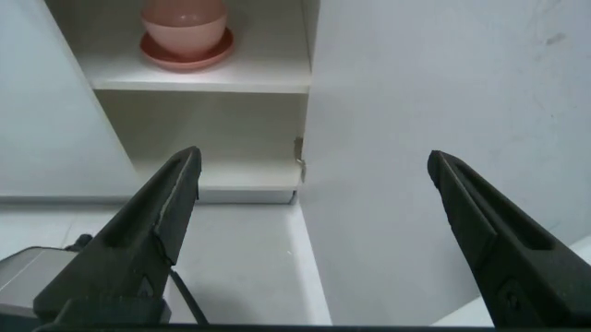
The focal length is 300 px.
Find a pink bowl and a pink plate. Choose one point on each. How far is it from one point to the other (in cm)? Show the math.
Pink bowl: at (187, 41), depth ~ 49.7 cm
Pink plate: at (161, 56), depth ~ 51.9 cm
Gap across the image ~ 5.7 cm
Depth gap = 51.9 - 49.7 = 2.2 cm
Total distance = sqrt(gap across the image**2 + depth gap**2) = sqrt(5.7**2 + 2.2**2) = 6.1 cm
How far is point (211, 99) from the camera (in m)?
0.88
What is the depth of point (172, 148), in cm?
76.3
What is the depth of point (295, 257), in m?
0.74
